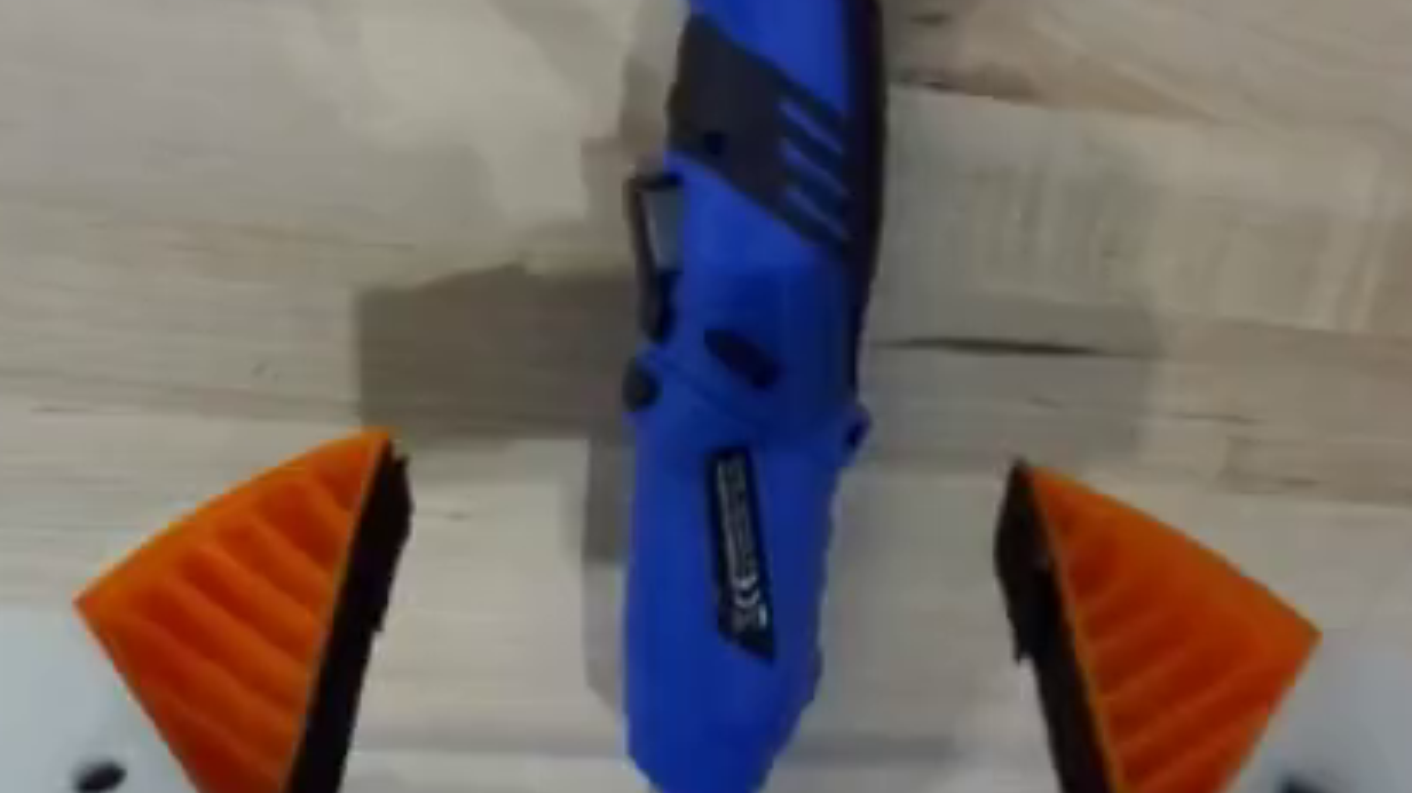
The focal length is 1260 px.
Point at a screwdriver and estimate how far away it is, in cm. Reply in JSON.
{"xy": [743, 420], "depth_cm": 27.2}
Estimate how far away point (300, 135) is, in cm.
28.0
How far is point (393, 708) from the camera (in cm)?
32.4
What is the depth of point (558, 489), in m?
0.312
